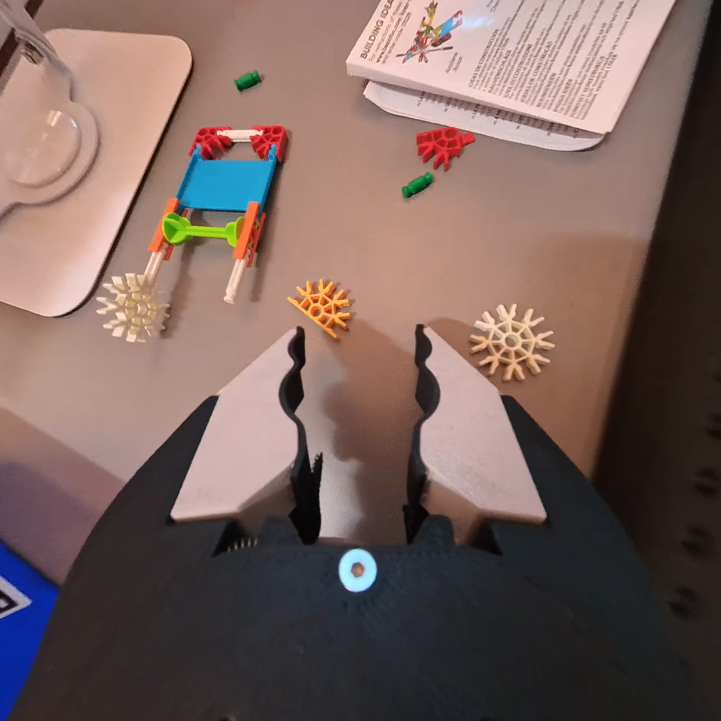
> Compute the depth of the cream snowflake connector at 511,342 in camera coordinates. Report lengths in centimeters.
15.2 cm
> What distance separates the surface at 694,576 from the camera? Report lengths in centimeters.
10.8 cm
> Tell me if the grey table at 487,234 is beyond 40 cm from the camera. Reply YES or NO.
NO
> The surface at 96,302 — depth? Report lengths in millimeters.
200 mm
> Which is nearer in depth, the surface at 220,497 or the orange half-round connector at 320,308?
The surface at 220,497
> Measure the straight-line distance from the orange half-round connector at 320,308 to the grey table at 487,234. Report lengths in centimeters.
10.0 cm
